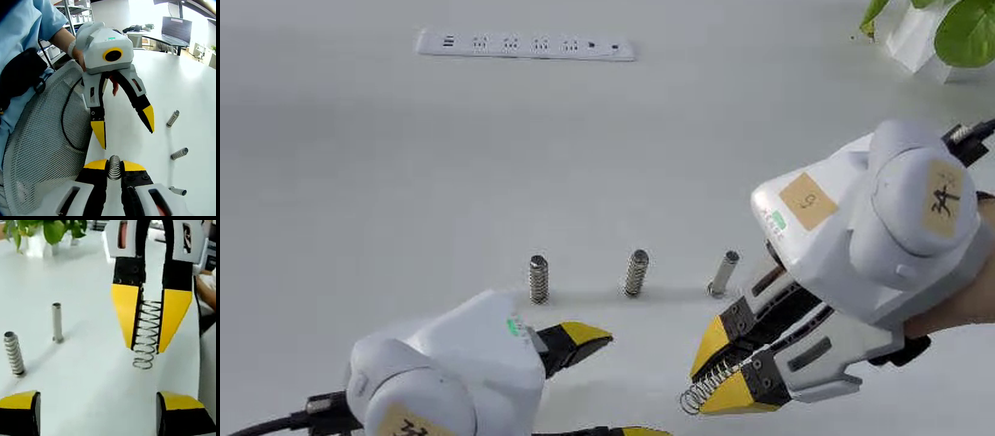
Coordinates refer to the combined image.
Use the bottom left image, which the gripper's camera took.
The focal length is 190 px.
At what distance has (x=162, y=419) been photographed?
0.280ft

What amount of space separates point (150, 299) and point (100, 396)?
28.0 cm

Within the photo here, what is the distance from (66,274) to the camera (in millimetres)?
492

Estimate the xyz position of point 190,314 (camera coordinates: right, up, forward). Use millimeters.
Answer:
(182, 28, 381)

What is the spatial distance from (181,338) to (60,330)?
0.648 ft

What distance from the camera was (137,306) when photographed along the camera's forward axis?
133mm

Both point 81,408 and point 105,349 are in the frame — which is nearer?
point 81,408

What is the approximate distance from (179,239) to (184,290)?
0.128ft

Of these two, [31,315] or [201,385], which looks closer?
[201,385]

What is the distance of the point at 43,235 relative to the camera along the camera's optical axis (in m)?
0.57

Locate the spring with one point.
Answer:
(147, 333)

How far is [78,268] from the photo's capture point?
21.70 inches

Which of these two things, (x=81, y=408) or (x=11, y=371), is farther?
(x=11, y=371)

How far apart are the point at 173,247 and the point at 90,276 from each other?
398 millimetres

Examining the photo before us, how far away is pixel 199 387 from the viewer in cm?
22.8

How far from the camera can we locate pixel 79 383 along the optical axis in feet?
0.66

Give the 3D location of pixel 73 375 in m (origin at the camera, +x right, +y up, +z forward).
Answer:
(-0.040, -0.055, 0.209)

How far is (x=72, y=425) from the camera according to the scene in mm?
155
